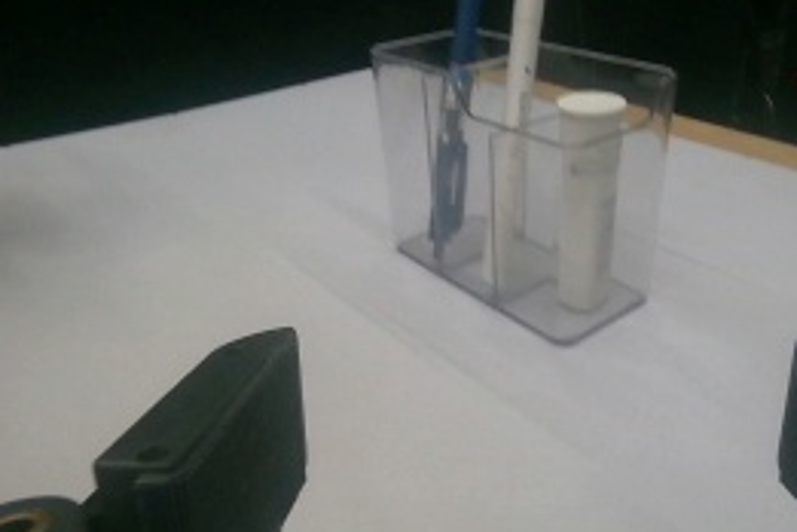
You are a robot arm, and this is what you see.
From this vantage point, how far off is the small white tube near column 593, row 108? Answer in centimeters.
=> 25.1cm from the camera.
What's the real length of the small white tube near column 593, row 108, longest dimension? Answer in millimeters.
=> Around 87mm, longest side.
